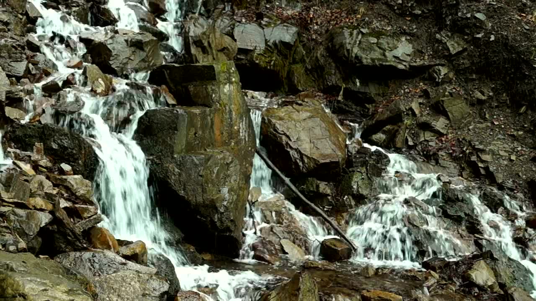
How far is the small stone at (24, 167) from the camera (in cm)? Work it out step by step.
Opposite edges: (16, 160), (33, 175)
True size ≈ 30.1 cm
Size in the image = √((33 − 16)² + (175 − 160)²) = 23 px
Focal length ≈ 430 px
Distance from the camera = focal length × true size ÷ size in the image = 430 × 30.1 ÷ 23 = 562.7 cm
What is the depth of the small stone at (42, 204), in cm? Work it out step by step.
Opposite edges: (27, 201), (52, 205)
True size ≈ 30.4 cm
Size in the image = √((52 − 27)² + (205 − 201)²) = 25 px
Distance from the camera = focal length × true size ÷ size in the image = 430 × 30.4 ÷ 25 = 522.9 cm
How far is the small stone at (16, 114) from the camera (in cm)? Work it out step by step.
Opposite edges: (4, 110), (25, 117)
True size ≈ 36.2 cm
Size in the image = √((25 − 4)² + (117 − 110)²) = 22 px
Distance from the camera = focal length × true size ÷ size in the image = 430 × 36.2 ÷ 22 = 707.5 cm
